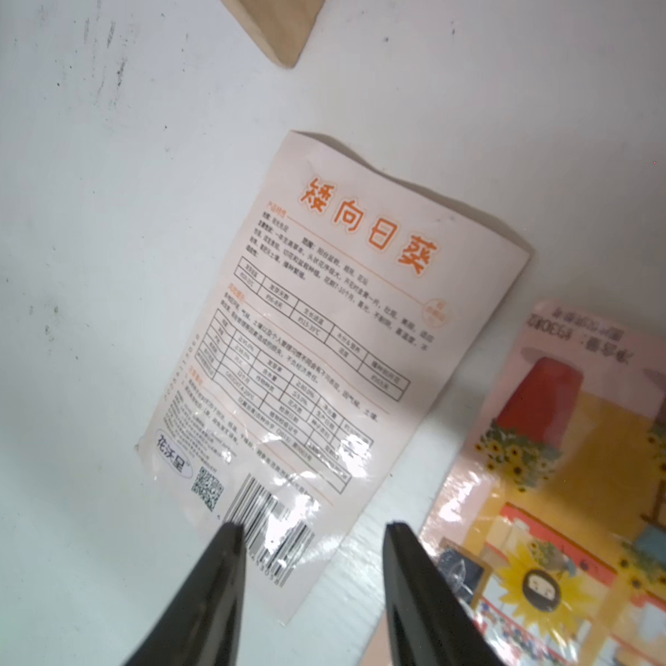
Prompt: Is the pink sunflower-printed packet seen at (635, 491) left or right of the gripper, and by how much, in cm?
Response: right by 9.6 cm

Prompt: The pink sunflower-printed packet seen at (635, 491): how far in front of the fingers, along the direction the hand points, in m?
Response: 0.017 m

